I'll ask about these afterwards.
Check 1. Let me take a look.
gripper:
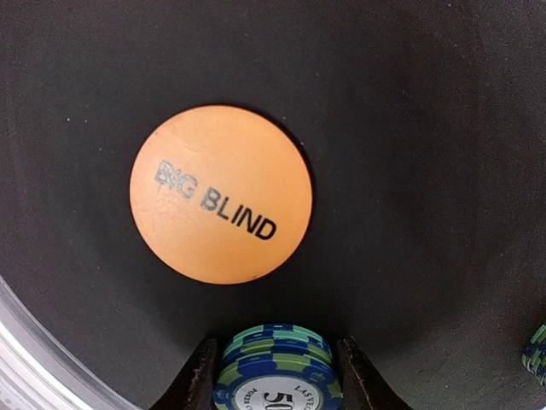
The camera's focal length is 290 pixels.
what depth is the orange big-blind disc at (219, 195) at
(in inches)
~2.9 in

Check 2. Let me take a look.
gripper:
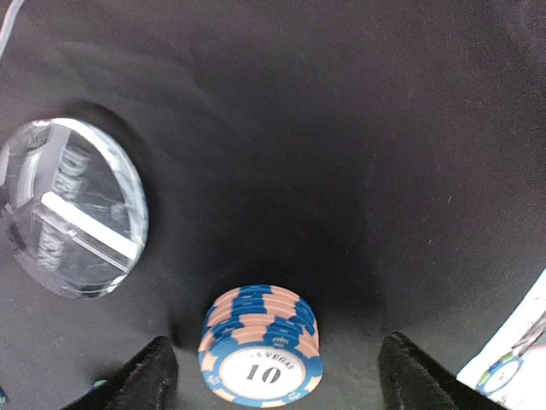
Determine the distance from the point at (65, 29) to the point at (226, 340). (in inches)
~4.2 in

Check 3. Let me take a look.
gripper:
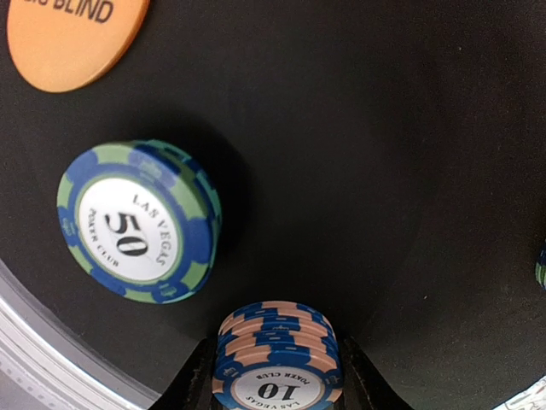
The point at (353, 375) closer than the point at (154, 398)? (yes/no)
Yes

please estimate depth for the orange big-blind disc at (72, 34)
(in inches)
~2.1 in

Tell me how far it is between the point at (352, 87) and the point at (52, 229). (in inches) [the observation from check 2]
~4.1 in

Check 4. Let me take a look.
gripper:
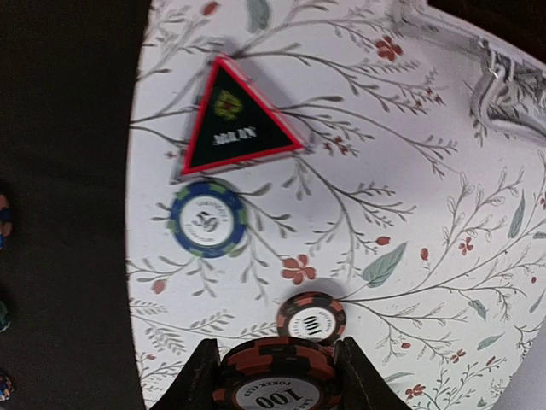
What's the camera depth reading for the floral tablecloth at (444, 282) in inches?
~6.3 in

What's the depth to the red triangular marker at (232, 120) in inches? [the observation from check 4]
~5.1 in

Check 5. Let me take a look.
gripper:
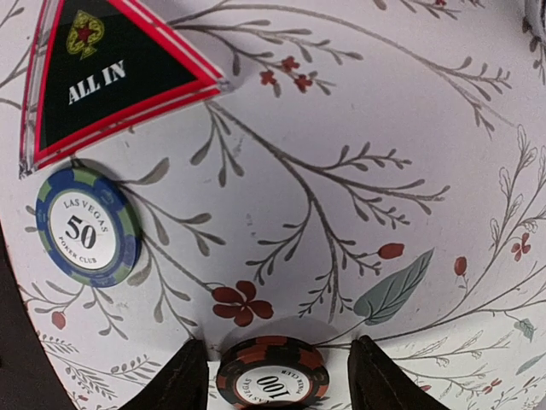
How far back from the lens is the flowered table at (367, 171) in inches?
~2.9 in

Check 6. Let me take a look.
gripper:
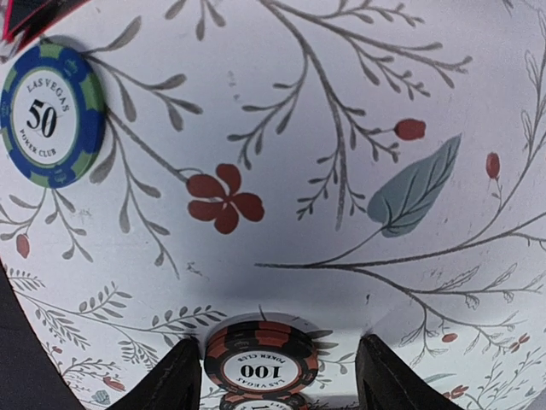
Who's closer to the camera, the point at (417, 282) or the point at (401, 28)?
The point at (401, 28)

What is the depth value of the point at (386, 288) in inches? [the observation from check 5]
~3.4 in

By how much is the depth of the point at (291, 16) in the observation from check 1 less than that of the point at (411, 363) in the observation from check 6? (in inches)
1.4 in

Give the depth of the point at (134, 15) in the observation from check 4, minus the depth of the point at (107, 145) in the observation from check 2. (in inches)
1.7 in

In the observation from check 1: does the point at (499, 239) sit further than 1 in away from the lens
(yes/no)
Yes

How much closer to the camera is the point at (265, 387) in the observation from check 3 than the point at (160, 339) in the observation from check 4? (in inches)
3.5 in

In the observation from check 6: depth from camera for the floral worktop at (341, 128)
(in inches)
~2.5 in

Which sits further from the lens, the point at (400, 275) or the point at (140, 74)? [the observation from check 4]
The point at (400, 275)

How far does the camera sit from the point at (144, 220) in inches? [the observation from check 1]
~3.0 in

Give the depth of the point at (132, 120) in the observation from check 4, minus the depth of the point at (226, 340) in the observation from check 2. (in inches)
2.0 in

